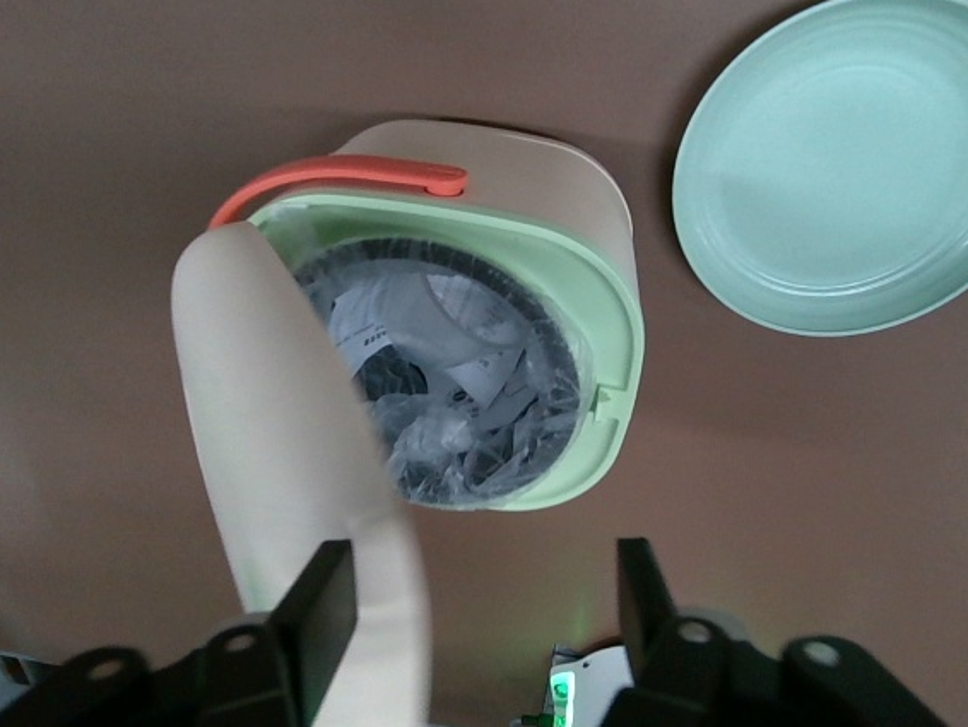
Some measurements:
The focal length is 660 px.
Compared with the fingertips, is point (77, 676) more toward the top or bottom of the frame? bottom
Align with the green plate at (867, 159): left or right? right
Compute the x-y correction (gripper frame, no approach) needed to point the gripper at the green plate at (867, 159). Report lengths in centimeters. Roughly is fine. 20 right and 12 up
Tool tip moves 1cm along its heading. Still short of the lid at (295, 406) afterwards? yes
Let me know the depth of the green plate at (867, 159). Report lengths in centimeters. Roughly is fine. 38
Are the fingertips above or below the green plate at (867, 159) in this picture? below
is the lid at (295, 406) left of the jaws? yes
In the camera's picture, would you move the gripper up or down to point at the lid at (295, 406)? up
